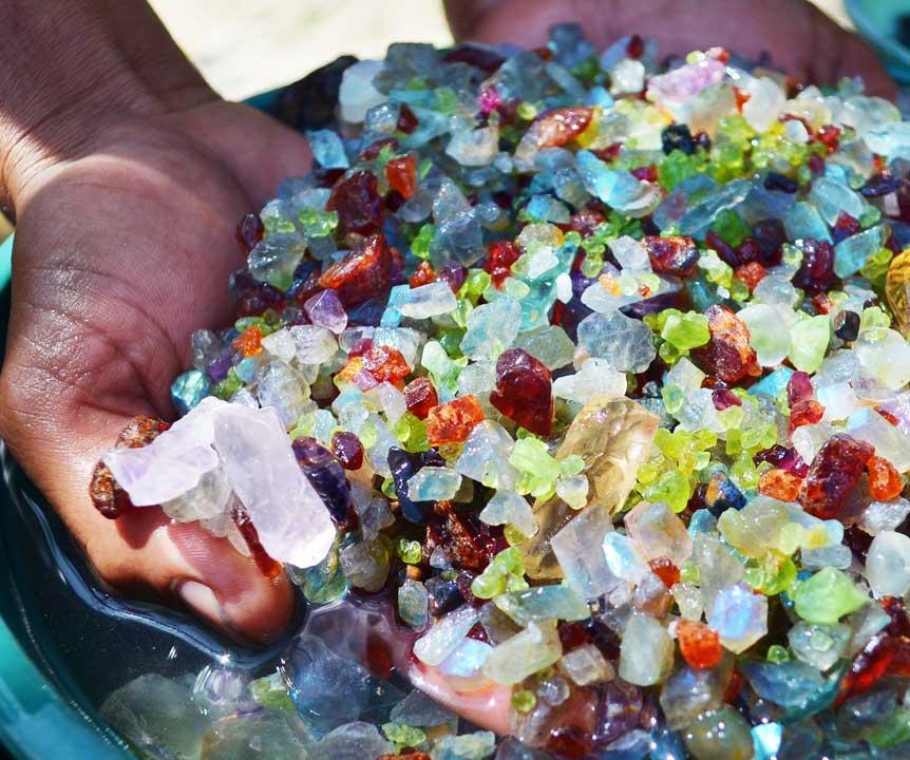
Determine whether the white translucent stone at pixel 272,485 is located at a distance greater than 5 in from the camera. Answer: yep
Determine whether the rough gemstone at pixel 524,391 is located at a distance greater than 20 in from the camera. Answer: nope
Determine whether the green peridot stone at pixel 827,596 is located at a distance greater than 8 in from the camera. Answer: yep
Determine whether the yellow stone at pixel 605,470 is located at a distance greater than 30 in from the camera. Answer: nope
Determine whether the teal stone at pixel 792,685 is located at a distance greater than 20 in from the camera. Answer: nope
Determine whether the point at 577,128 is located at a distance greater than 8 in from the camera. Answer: yep
